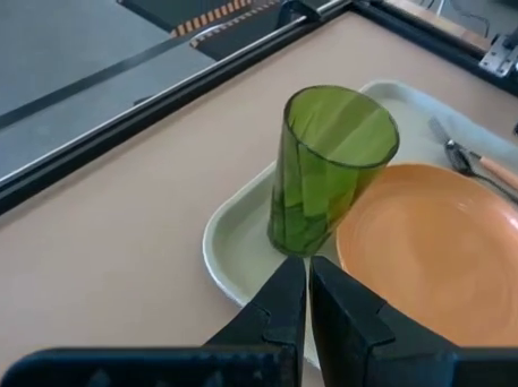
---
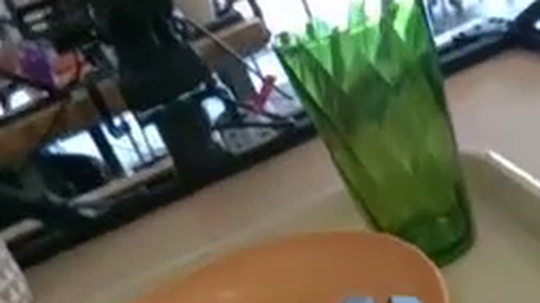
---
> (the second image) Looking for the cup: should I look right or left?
right
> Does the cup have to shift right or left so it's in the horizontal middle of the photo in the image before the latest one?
left
